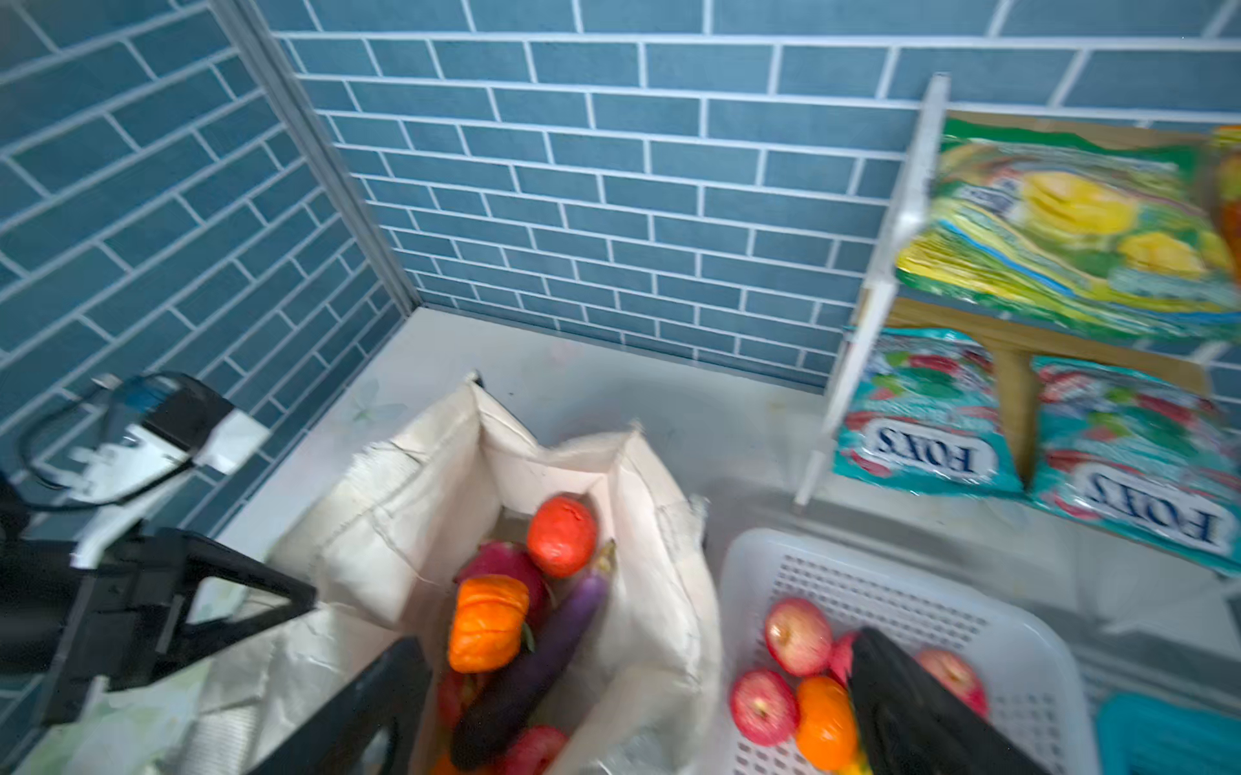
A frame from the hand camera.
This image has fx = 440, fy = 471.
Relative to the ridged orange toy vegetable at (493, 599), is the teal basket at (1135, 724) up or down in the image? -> down
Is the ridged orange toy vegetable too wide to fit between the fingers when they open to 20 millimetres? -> Yes.
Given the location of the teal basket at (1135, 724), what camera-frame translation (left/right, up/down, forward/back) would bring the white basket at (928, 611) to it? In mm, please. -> right 105 / down 47 / back 69
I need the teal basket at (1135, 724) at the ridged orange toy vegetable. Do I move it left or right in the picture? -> left
